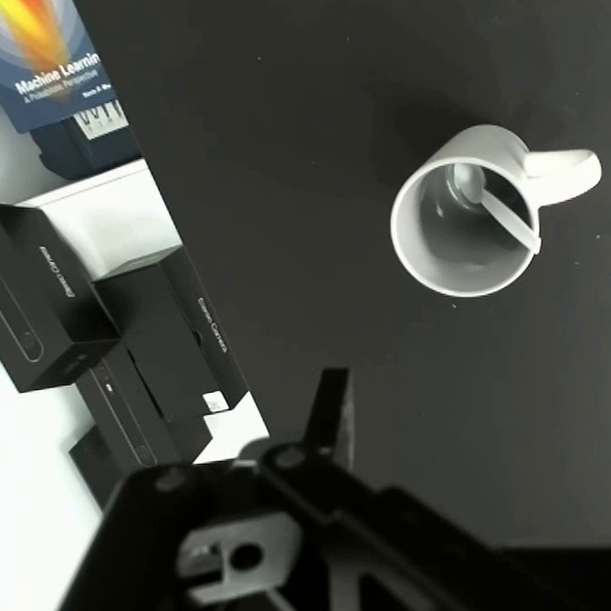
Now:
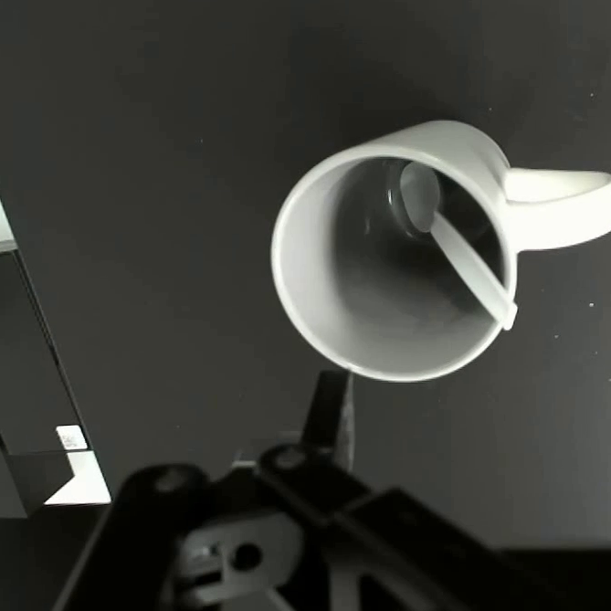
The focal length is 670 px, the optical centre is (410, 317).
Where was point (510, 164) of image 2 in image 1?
[528, 150]
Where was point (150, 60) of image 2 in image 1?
[272, 113]
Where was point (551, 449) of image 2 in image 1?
[584, 345]
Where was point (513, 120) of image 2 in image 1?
[526, 117]
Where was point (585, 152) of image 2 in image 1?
[578, 132]
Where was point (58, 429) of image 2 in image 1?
[205, 396]
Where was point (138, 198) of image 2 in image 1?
[271, 208]
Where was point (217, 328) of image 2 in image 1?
[335, 292]
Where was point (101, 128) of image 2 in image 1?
[242, 163]
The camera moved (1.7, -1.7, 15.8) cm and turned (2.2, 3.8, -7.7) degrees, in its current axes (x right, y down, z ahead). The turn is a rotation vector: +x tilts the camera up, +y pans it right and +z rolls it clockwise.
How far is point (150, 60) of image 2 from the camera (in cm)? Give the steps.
In image 1: (272, 113)
Lens distortion: small
Corrected for the turn = (272, 113) rotated by (-2.2, -3.8, 7.7) degrees = (254, 118)
Parallax in x = 254 − 150 = 104 px
Pixels from centre = 254 − 410 = -156 px
Depth = (focal length × move right − pixels from centre × move ahead) ÷ parallax = (670 × 1.7 − (-156) × 15.8) ÷ 104 = (1139 − (-2464.8)) ÷ 104 = 3603.8 ÷ 104 = 34.7 cm
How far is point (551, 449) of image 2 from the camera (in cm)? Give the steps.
In image 1: (584, 345)
Lens distortion: small
Corrected for the turn = (584, 345) rotated by (-2.2, -3.8, 7.7) degrees = (531, 390)
Parallax in y = 390 − 449 = -59 px
Pixels from centre = 390 − 317 = 73 px
Depth = (focal length × move down − pixels from centre × move ahead) ÷ parallax = (670 × (-1.7) − 73 × 15.8) ÷ (-59) = (-1139 − 1153.4) ÷ (-59) = -2292.4 ÷ (-59) = 38.9 cm
